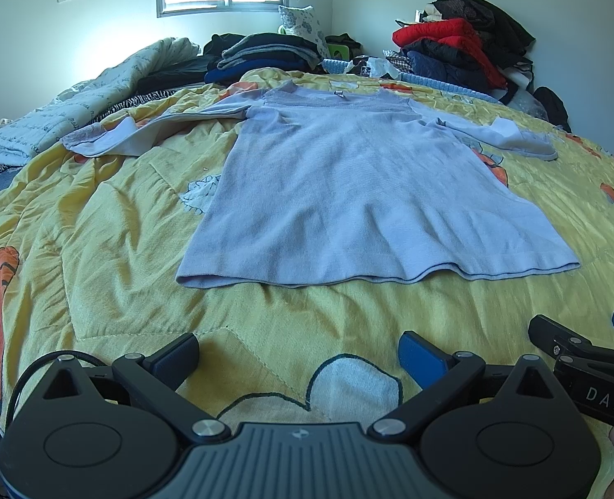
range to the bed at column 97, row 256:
18 centimetres
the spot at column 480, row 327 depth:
15 centimetres
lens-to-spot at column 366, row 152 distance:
31 centimetres
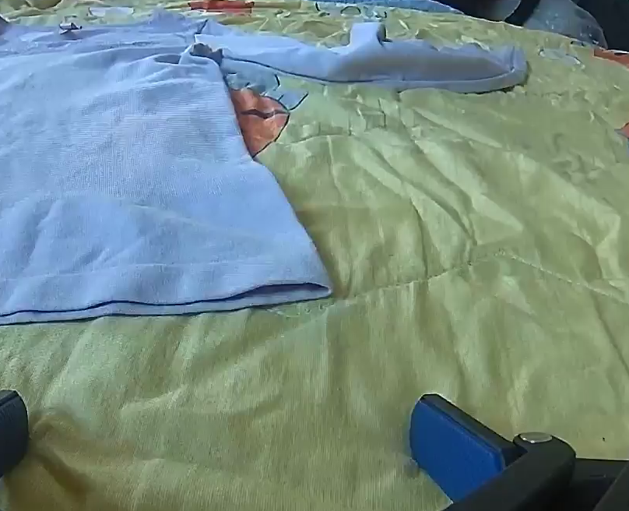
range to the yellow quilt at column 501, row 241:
23 centimetres
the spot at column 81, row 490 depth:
12 centimetres
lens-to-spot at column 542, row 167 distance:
30 centimetres
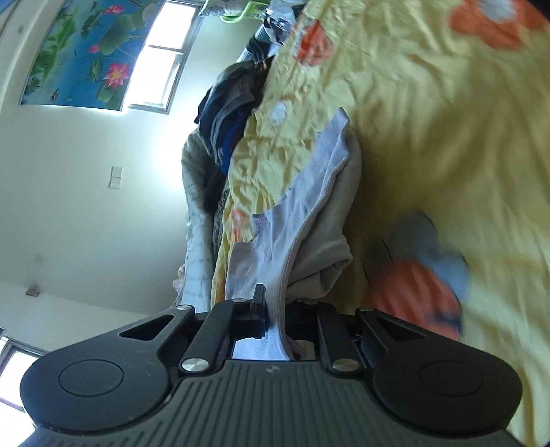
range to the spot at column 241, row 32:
170 centimetres
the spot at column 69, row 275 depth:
175 centimetres
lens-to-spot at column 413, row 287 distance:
15 centimetres
